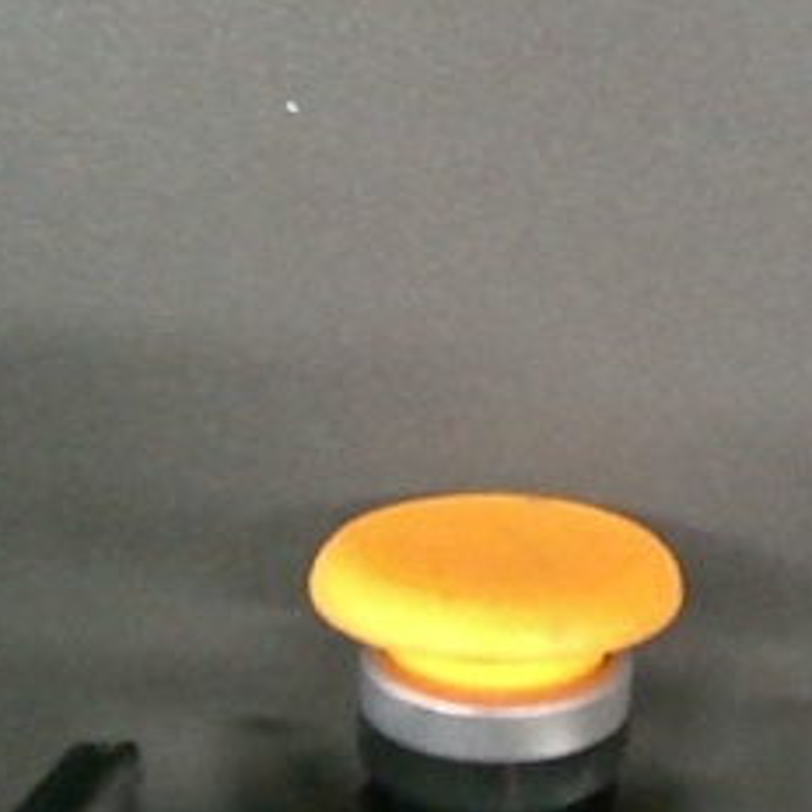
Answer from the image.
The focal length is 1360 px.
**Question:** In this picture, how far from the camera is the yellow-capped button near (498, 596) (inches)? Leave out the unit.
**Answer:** 5.4

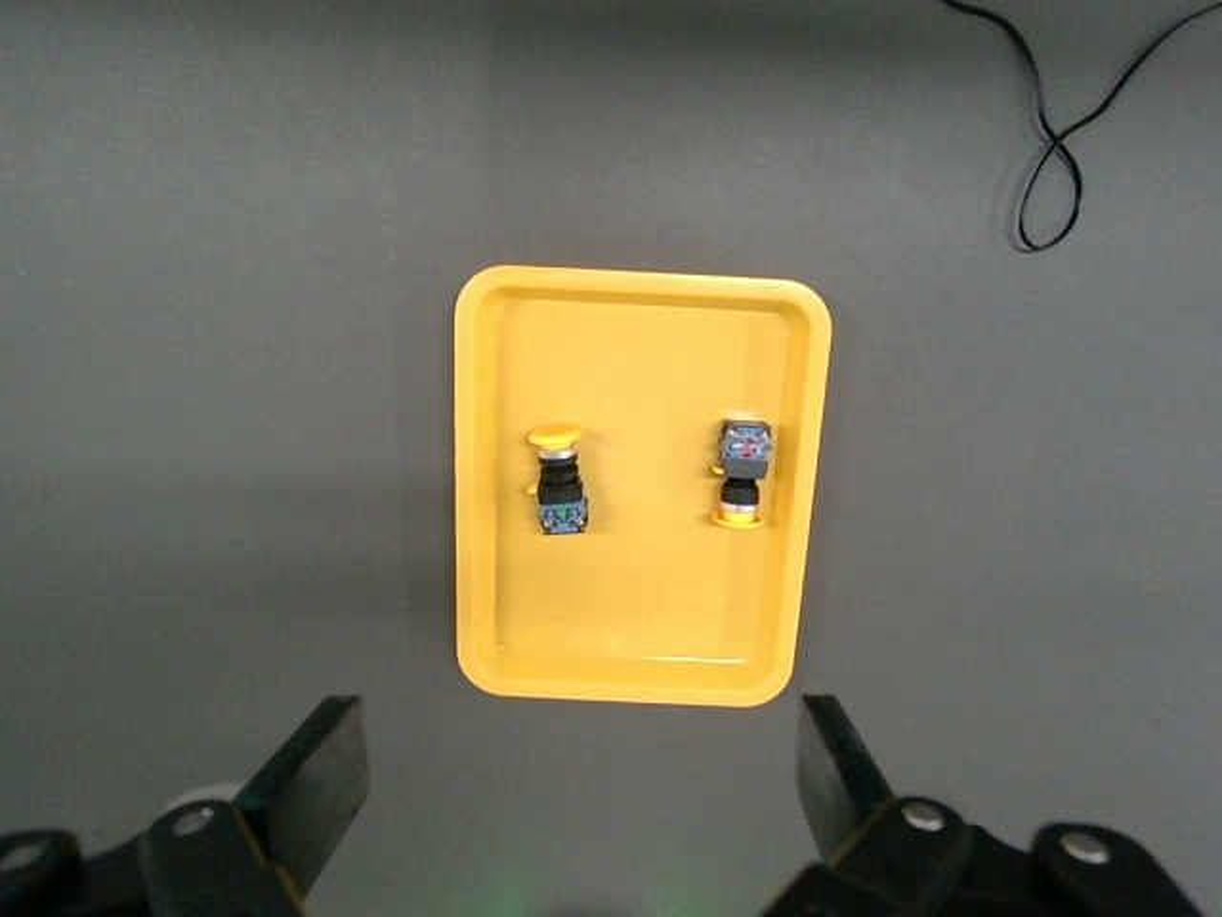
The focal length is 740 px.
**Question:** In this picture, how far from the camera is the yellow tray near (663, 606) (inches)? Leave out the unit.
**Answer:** 23.6

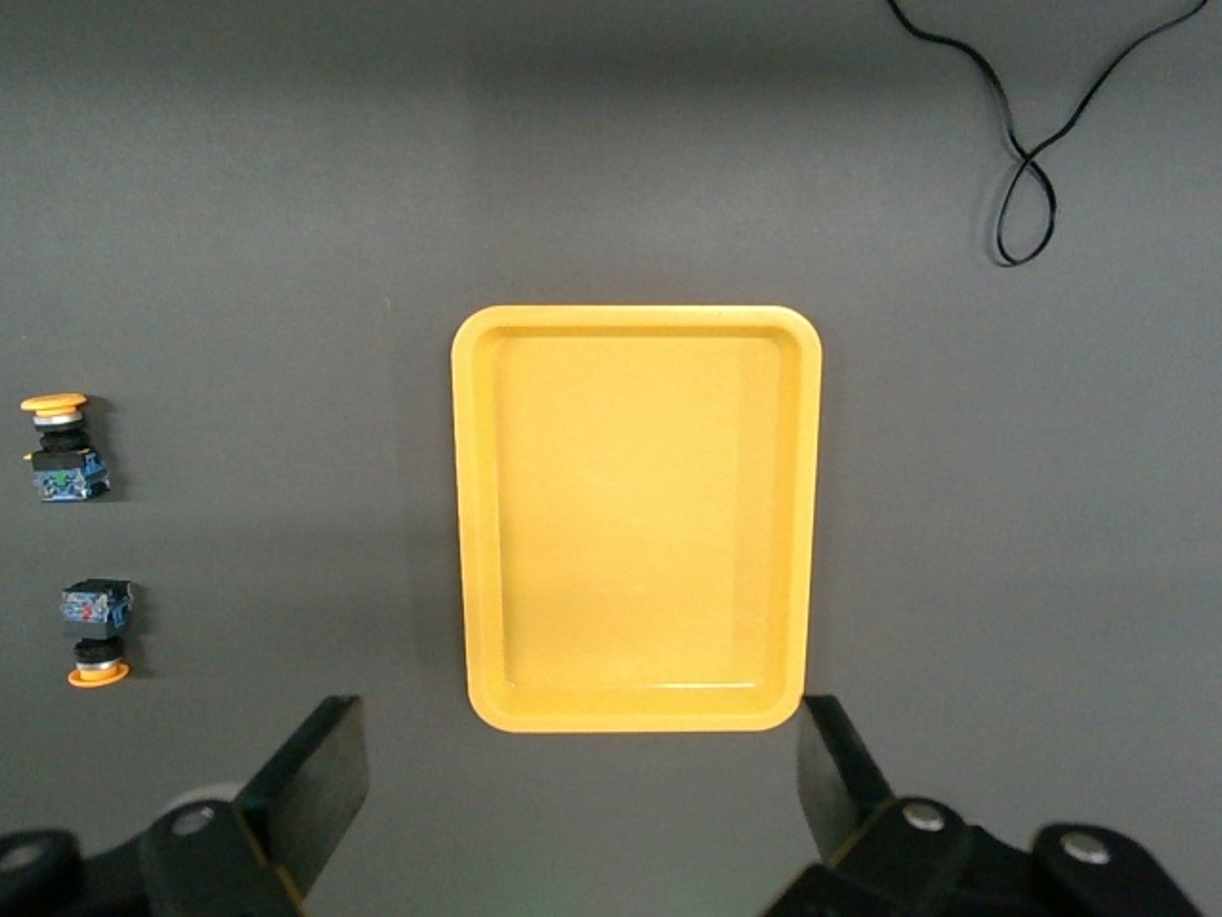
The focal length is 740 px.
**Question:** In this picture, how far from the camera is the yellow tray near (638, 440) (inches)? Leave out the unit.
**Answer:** 22.3

